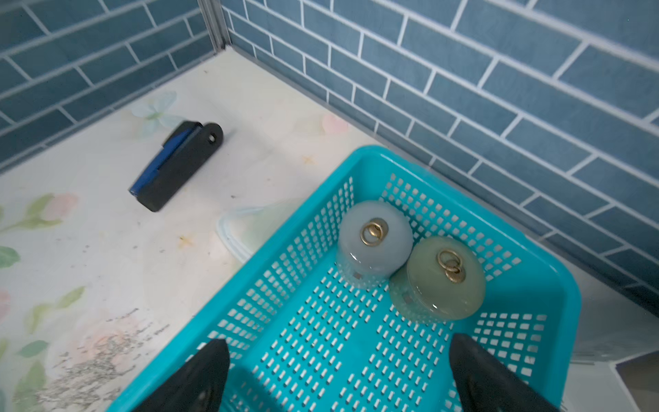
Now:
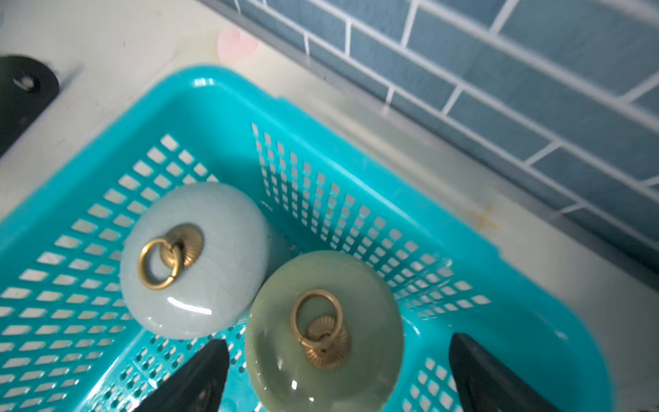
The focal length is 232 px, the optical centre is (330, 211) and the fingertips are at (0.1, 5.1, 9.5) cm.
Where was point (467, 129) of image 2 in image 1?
[483, 184]
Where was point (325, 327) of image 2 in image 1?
[453, 264]
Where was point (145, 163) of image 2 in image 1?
[341, 189]
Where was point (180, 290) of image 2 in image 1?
[381, 248]
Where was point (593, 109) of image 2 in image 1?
[554, 177]
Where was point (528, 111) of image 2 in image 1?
[520, 176]
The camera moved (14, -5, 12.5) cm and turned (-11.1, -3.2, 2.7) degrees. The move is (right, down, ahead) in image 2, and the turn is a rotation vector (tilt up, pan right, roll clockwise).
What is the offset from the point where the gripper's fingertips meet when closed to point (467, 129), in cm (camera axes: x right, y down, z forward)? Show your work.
Same point in image 1: (483, 184)
Lens distortion: small
Corrected for the turn = (483, 184) rotated by (11.1, 3.2, -2.7) degrees = (508, 126)
Parallax in x = 508 - 467 = 41 px
Pixels from centre = 508 - 330 = 178 px
Depth = (focal length × move right - pixels from centre × move ahead) / parallax = (232 × 14 - 178 × 12.5) / 41 = (3248 - 2225) / 41 = 1023 / 41 = 25.0 cm
Right of the camera ≈ 14.8 cm
Down from the camera ≈ -8.2 cm
Offset = (right, down, depth) - fingertips = (14.8, -8.2, 25.0) - (0.1, 5.1, 9.5) = (14.7, -13.3, 15.5) cm
Between the fingers? no
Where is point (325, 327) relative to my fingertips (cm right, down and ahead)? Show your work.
Same point in image 1: (453, 264)
Lens distortion: small
Corrected for the turn = (453, 264) rotated by (11.1, 3.2, -2.7) degrees = (468, 213)
Parallax in x = 468 - 325 = 143 px
Pixels from centre = 468 - 330 = 138 px
Depth = (focal length × move right - pixels from centre × move ahead) / parallax = (232 × 14 - 138 × 12.5) / 143 = (3248 - 1725) / 143 = 1523 / 143 = 10.7 cm
Right of the camera ≈ -0.2 cm
Down from the camera ≈ 5.0 cm
Offset = (right, down, depth) - fingertips = (-0.2, 5.0, 10.7) - (0.1, 5.1, 9.5) = (-0.3, -0.1, 1.2) cm
Between the fingers? maybe
